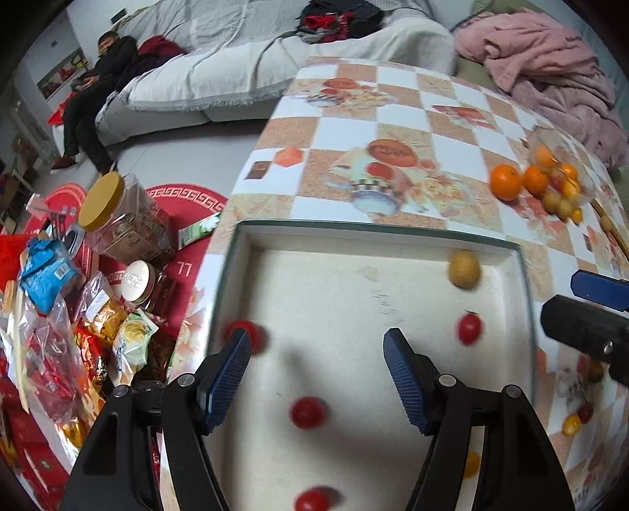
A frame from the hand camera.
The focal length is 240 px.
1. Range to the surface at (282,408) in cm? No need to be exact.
13 cm.
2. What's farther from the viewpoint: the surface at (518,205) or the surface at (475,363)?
The surface at (518,205).
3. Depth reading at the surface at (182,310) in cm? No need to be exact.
37 cm.
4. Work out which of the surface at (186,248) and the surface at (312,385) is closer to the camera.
The surface at (312,385).
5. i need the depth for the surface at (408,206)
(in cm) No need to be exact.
19 cm.
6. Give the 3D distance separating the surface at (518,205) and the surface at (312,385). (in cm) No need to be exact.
27 cm.
